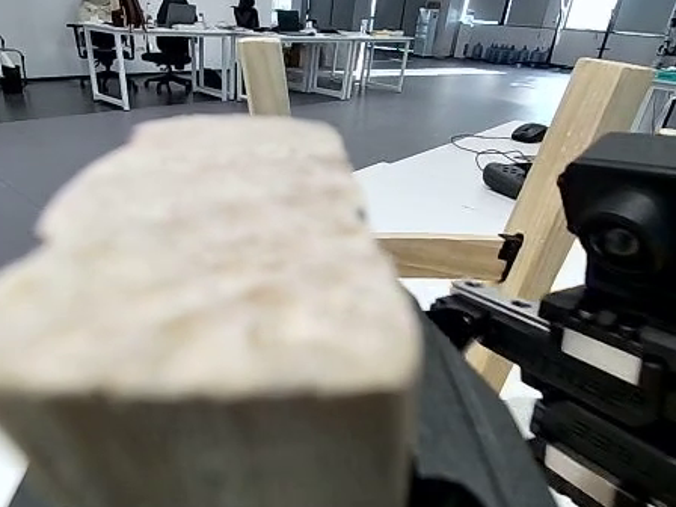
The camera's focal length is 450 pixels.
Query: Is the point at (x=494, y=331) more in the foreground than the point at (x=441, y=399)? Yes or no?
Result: No
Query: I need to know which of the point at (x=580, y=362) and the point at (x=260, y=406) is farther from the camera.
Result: The point at (x=580, y=362)
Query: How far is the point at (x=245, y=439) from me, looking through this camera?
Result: 4.4 cm
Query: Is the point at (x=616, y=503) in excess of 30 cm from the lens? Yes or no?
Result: No
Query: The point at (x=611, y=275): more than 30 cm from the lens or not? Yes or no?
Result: No
